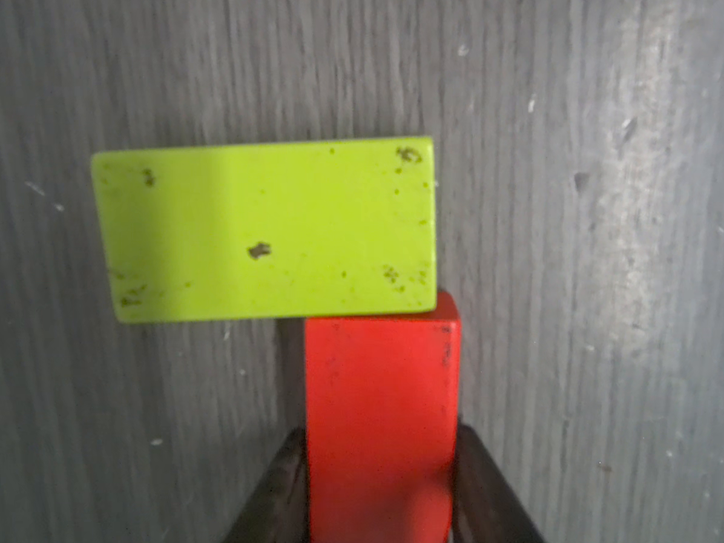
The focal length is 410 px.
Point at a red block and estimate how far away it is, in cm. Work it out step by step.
Position in the image: (378, 363)
Edges: (307, 445), (455, 444)
Apparent size = √((455 - 307)² + (445 - 444)²) = 148 px
Physical size ≈ 2.8 cm
Depth = focal length × physical size / apparent size = 410 × 2.8 / 148 = 7.8 cm
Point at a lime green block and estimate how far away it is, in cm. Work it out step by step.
Position in the image: (281, 229)
Edges: (103, 238), (435, 223)
Apparent size = √((435 - 103)² + (238 - 223)²) = 332 px
Physical size ≈ 5.7 cm
Depth = focal length × physical size / apparent size = 410 × 5.7 / 332 = 7.0 cm
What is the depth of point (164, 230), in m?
0.070
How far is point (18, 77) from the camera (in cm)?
8.0
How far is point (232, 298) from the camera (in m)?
0.072
